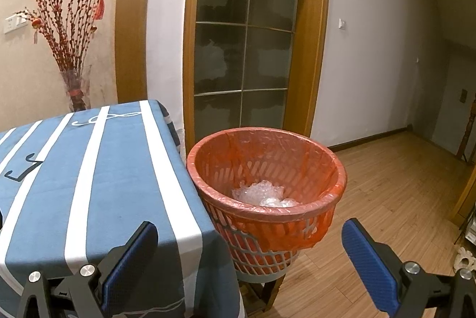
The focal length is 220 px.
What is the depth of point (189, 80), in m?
1.114
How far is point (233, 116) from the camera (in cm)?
171.5
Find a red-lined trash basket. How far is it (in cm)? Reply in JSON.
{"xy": [289, 229], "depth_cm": 29.8}
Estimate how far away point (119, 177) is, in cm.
28.6
